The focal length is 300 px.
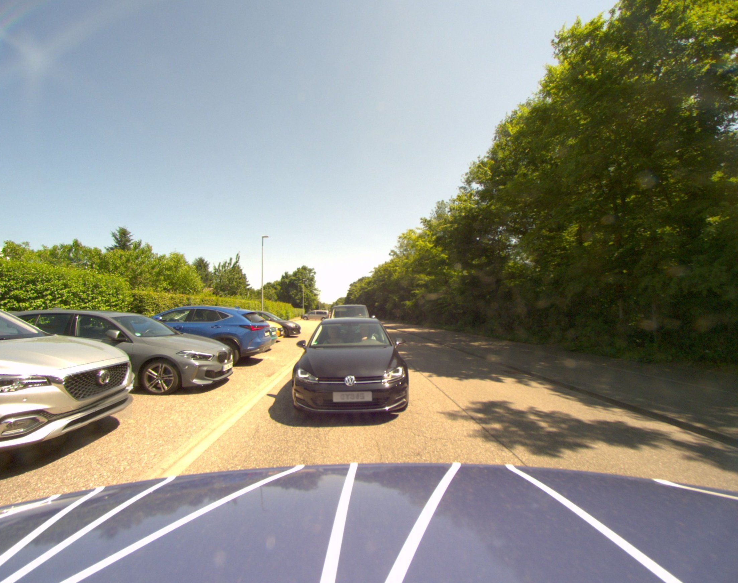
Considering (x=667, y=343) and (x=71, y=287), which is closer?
(x=71, y=287)

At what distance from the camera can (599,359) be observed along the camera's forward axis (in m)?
11.0

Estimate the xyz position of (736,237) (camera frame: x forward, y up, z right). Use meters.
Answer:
(6.55, 1.05, 7.34)

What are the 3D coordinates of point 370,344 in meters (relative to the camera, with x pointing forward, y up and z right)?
(6.12, -1.09, 0.01)

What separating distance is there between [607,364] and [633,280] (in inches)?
111

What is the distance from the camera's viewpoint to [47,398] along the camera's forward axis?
2569 mm

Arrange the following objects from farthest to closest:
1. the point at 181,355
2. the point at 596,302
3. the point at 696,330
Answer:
1. the point at 596,302
2. the point at 696,330
3. the point at 181,355

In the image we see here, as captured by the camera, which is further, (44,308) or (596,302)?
(596,302)

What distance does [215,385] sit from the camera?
223 inches

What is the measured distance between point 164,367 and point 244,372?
3192mm

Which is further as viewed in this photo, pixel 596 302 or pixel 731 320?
pixel 596 302

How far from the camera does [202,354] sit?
5.58 meters

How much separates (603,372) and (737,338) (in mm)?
3396

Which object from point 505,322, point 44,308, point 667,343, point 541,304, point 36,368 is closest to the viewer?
point 36,368

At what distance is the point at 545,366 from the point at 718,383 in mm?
3569

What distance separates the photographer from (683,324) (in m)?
10.7

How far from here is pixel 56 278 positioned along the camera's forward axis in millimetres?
8323

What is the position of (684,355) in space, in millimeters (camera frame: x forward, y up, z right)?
(10010, -2051, 9973)

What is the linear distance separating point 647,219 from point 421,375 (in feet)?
25.5

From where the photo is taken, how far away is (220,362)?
577 cm

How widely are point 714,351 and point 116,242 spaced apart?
6216 centimetres

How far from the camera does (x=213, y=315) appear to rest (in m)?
8.17

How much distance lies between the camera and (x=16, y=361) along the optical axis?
294cm
